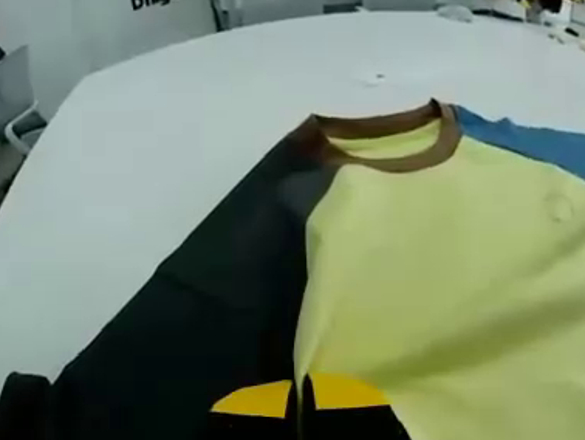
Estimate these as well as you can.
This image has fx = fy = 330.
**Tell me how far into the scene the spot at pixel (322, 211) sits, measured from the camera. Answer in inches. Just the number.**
7

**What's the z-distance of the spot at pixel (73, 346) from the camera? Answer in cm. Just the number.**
14

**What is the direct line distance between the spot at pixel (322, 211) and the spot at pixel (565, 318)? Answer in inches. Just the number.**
6

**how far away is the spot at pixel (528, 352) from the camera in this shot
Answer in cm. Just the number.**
11

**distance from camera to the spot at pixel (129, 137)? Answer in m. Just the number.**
0.33

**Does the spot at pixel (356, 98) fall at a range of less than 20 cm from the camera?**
no

